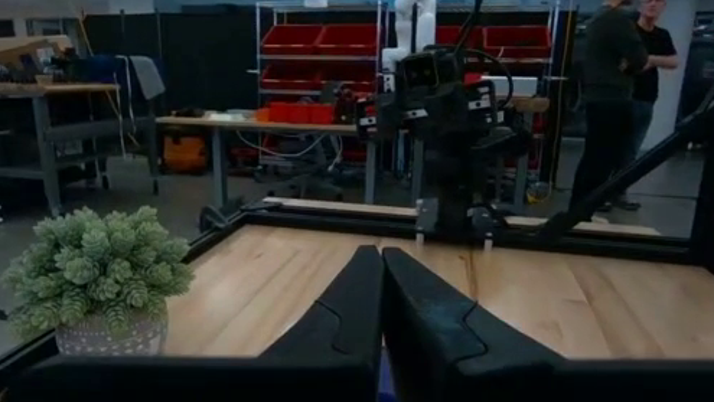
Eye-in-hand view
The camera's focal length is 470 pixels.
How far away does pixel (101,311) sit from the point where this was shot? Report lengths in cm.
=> 36.7 cm.
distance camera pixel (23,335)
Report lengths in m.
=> 0.368 m.
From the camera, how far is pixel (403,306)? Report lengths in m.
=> 0.082 m.
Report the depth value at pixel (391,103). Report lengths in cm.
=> 62.0 cm.
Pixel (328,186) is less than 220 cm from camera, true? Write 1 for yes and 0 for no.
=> 0
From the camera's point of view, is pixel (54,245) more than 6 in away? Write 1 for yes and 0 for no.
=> 1
